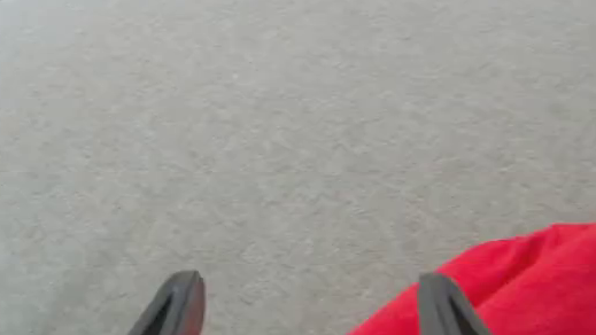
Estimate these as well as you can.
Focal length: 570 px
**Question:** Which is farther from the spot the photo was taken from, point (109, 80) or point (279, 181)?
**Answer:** point (109, 80)

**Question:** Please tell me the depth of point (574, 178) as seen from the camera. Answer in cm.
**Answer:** 27.0

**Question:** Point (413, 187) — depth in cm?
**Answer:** 28.6

